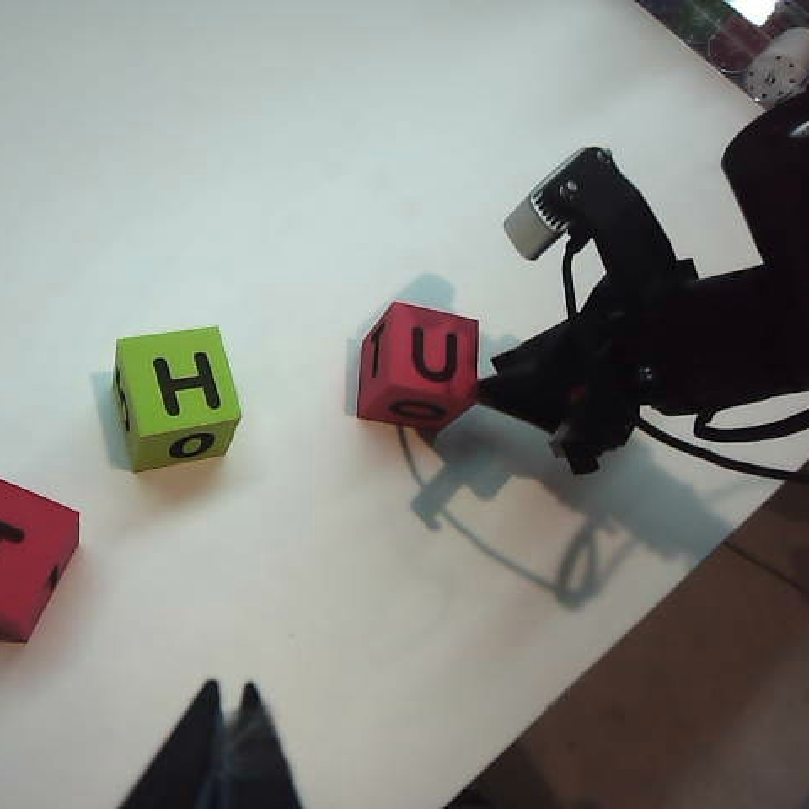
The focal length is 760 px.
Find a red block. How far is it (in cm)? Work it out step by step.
Pixel: (417, 358)
Edge pixels: (362, 356), (476, 377)
Apparent size = √((476 - 362)² + (377 - 356)²) = 116 px
Real size ≈ 6.7 cm
Depth = focal length · real size / apparent size = 760 · 6.7 / 116 = 43.9 cm
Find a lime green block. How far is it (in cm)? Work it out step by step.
Pixel: (177, 403)
Edge pixels: (164, 333), (189, 459)
Apparent size = √((189 - 164)² + (459 - 333)²) = 128 px
Real size ≈ 6.5 cm
Depth = focal length · real size / apparent size = 760 · 6.5 / 128 = 38.6 cm
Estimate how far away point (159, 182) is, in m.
0.471
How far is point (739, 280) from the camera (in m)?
0.315
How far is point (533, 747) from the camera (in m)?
1.139
